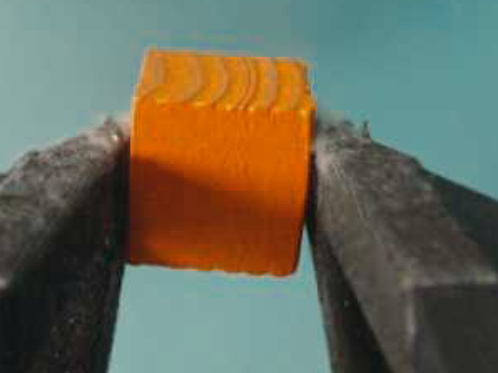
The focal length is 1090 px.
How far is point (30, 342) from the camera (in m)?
0.099
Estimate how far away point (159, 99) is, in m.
0.133
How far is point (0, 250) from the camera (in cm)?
9.9
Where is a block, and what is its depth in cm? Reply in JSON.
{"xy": [218, 164], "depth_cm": 13.4}
